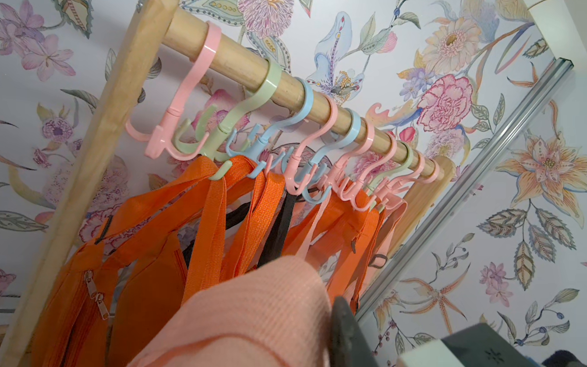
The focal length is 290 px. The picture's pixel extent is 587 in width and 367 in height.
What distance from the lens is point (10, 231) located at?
0.508 metres

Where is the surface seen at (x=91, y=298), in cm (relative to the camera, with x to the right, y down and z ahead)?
(-25.7, 13.4, 40.8)

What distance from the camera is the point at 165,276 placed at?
0.497 metres

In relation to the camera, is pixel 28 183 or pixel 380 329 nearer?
pixel 28 183

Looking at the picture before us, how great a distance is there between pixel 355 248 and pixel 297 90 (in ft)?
0.792

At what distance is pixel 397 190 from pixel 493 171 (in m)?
0.430

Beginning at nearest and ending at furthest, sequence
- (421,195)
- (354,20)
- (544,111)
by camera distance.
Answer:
(354,20) → (421,195) → (544,111)

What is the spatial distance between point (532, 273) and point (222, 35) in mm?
840

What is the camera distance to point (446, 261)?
0.862m

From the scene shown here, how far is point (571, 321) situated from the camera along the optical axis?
0.634 metres

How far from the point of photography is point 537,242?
703mm

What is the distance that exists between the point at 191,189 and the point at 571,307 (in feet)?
2.640

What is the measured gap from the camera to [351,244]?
42.5 centimetres

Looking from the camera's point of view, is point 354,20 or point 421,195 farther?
point 421,195

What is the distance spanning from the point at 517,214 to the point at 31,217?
102.9 centimetres

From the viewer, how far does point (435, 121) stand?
2.312 feet

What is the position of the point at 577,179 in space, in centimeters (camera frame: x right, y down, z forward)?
(66.6, -1.1, 66.4)

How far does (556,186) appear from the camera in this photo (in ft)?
2.268

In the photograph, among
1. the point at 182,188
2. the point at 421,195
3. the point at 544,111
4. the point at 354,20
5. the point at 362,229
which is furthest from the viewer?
the point at 544,111

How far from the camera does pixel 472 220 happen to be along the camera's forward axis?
0.828m

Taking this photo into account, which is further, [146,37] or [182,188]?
[182,188]

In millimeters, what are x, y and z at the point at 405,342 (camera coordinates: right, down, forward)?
(331, 429, 906)

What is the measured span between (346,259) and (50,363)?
358 mm
